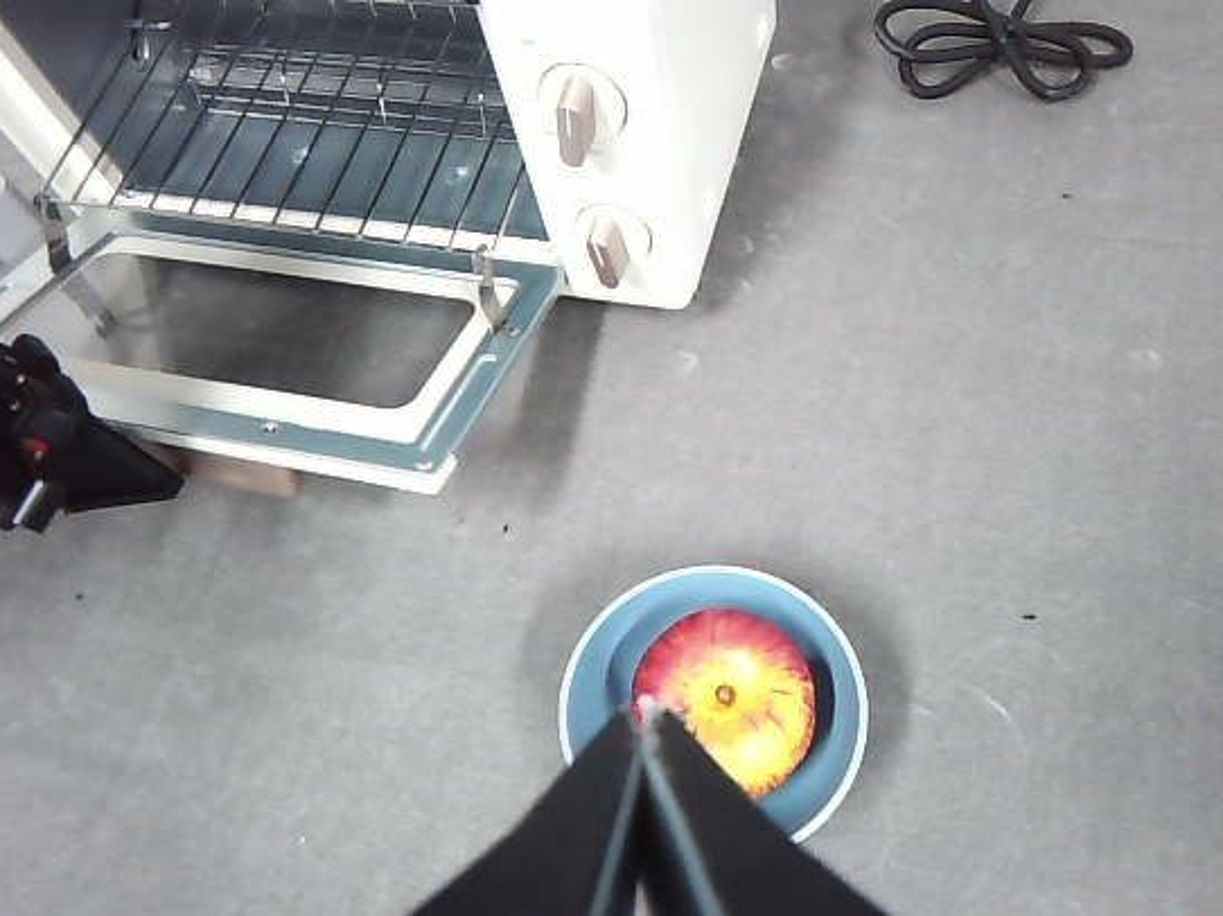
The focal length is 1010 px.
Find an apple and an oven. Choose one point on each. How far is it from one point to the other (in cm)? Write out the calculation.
Apple: pixel (723, 666), depth ≈ 40.2 cm
Oven: pixel (362, 163), depth ≈ 57.9 cm
Gap in the image plane ≈ 32.6 cm
Depth gap = 57.9 − 40.2 = 17.7 cm
Total distance = √(gap in the image plane² + depth gap²) = √(32.6² + 17.7²) = 37.1 cm
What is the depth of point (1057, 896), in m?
0.407
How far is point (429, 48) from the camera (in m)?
0.589
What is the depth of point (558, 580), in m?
0.491
